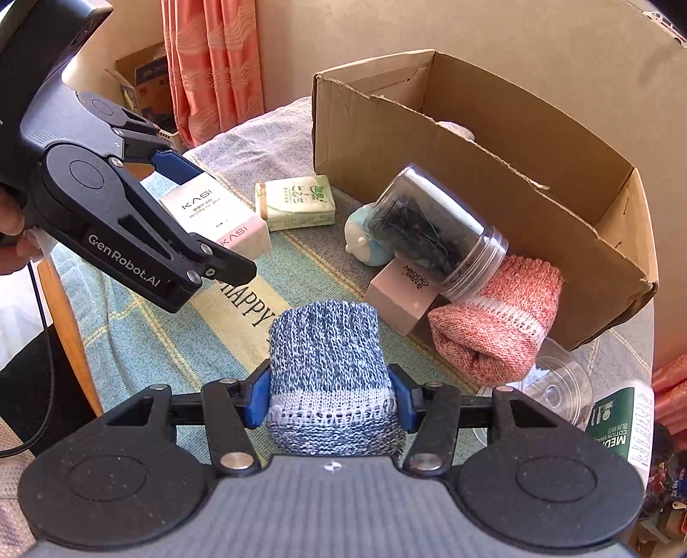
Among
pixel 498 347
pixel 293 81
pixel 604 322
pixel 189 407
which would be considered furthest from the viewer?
pixel 293 81

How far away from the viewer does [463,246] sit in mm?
163

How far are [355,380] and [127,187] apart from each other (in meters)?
0.122

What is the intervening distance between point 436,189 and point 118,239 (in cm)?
15.3

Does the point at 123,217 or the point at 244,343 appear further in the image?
the point at 244,343

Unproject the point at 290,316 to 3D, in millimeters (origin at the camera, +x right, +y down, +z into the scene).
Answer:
(-16, 9, 127)

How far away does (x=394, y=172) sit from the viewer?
225mm

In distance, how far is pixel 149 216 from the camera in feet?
0.373

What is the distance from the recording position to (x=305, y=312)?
0.127 metres

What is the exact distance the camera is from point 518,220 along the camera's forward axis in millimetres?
173

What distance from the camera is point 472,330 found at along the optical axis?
156mm

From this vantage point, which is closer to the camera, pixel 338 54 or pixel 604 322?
pixel 604 322

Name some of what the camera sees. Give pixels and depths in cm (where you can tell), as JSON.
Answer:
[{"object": "clear lid", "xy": [558, 386]}, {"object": "rolled blue knit sock", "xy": [331, 368], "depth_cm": 11.2}]

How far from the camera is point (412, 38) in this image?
521 millimetres

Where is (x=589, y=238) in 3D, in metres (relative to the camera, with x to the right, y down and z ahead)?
(0.153, -0.034, 0.142)

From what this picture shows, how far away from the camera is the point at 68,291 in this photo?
208 millimetres

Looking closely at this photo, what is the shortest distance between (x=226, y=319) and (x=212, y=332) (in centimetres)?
1.4

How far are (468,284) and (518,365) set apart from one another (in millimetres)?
52
